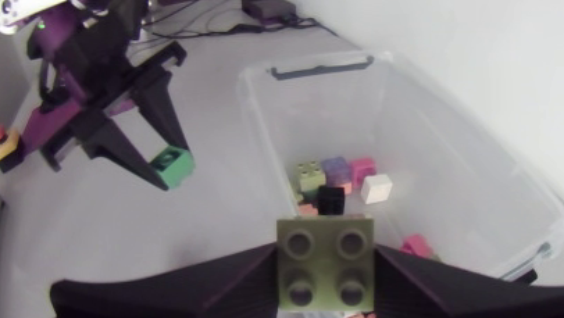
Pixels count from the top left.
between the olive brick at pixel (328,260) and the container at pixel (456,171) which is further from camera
The container

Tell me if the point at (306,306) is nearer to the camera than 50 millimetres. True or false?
False

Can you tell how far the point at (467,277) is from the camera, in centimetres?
Approx. 5.5 centimetres

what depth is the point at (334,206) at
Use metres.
Approx. 0.369 metres

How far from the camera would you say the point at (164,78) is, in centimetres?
Approx. 25.7 centimetres

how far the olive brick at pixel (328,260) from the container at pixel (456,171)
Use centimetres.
Approx. 22.7 centimetres

